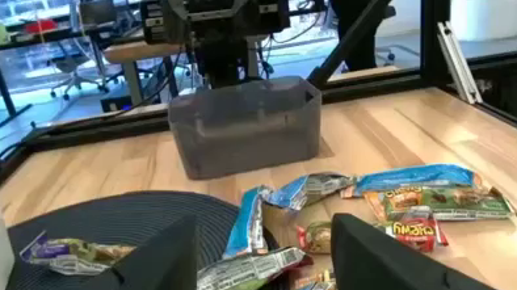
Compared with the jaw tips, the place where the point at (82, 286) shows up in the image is lower.
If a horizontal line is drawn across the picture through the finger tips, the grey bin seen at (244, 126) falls above it.
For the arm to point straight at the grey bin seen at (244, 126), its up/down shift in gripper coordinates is 3.4 inches down.
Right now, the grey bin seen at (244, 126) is 16.9 inches from the gripper tips.
